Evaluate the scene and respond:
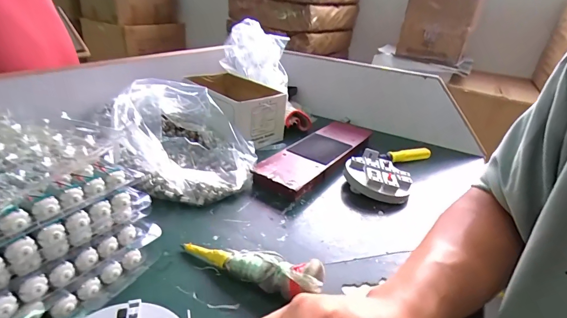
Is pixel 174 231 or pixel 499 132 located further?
pixel 499 132

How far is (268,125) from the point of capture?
0.596 metres

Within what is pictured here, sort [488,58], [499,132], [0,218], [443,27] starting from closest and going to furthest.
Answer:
[0,218]
[499,132]
[443,27]
[488,58]

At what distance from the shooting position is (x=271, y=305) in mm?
305

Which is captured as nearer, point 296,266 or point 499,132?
point 296,266

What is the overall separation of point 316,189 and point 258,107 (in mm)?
175

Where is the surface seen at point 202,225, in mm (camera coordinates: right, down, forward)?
(-98, 81, 400)

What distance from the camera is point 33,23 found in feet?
2.530

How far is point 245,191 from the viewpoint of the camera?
0.468 meters

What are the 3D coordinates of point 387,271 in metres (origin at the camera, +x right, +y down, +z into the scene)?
(0.111, 0.120, 0.354)

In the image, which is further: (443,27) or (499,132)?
(443,27)

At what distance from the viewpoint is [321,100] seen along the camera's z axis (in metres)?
0.865

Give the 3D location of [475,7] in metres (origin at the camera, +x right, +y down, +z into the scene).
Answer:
(0.807, -0.636, 1.389)

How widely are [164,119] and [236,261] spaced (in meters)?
0.303

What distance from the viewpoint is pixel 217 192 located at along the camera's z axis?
44.0 centimetres

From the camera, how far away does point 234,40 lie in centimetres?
71.2

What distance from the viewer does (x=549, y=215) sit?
238 millimetres

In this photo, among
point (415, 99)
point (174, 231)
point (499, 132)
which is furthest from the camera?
point (499, 132)

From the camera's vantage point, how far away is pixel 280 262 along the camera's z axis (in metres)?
0.317

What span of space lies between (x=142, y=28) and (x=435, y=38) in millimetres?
1740

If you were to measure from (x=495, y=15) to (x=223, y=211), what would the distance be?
162.7 centimetres

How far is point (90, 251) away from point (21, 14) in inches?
28.64

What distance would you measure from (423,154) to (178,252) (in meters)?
0.461
